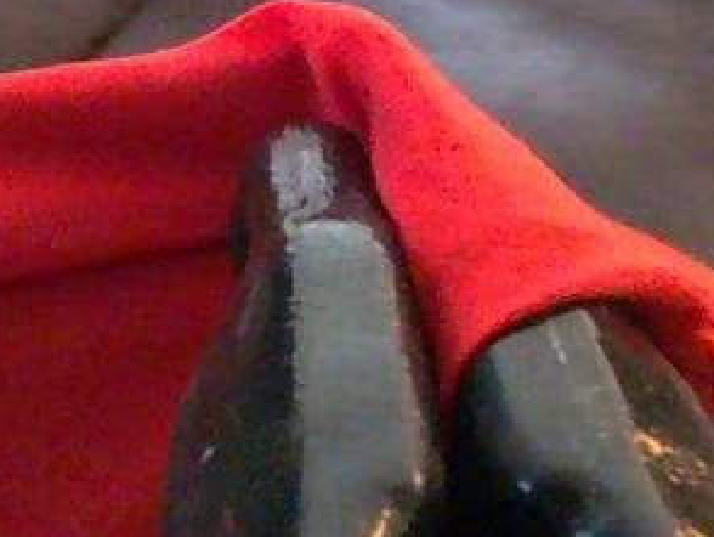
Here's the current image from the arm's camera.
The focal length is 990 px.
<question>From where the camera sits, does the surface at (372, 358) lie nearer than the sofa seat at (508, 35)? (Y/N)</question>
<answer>Y</answer>
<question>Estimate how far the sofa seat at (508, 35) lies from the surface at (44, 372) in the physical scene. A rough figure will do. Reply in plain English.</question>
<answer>Somewhere around 62 centimeters.</answer>
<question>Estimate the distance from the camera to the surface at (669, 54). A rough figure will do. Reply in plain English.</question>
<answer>The camera is 66 centimeters from the surface at (669, 54).</answer>
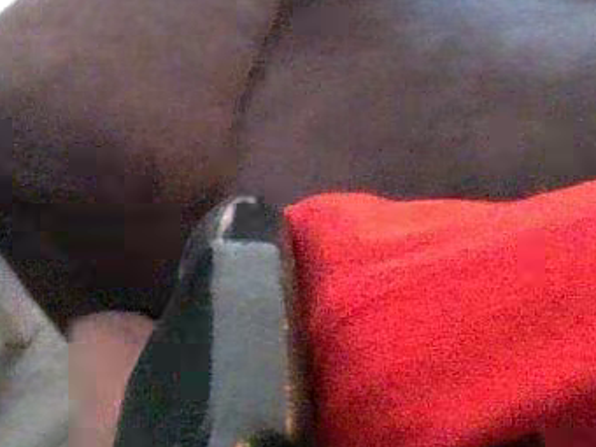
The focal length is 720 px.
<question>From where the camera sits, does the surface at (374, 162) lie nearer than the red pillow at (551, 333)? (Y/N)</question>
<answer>N</answer>
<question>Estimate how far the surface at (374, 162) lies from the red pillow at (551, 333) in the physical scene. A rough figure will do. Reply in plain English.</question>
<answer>Somewhere around 53 centimeters.</answer>
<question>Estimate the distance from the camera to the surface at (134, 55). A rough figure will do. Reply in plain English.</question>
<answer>The camera is 58 centimeters from the surface at (134, 55).</answer>
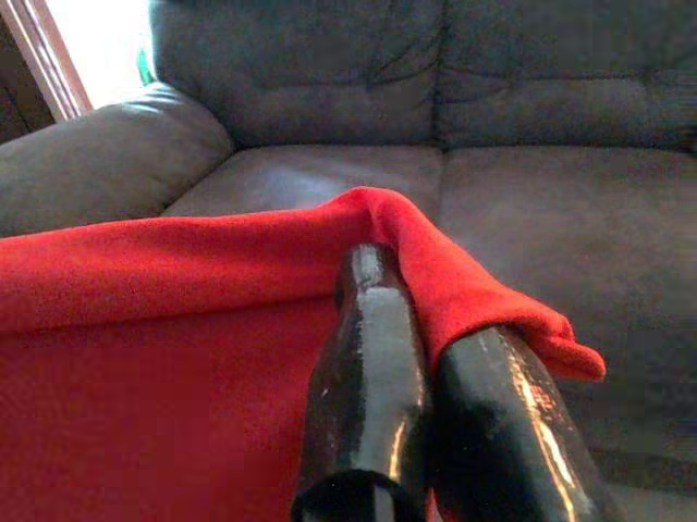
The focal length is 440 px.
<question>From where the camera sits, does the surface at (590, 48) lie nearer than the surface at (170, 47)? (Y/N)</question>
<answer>Y</answer>
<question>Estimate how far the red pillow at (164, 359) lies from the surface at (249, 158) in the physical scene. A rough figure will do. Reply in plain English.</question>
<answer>Somewhere around 82 centimeters.</answer>
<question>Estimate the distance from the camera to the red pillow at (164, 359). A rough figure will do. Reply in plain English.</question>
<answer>The camera is 10 centimeters from the red pillow at (164, 359).</answer>
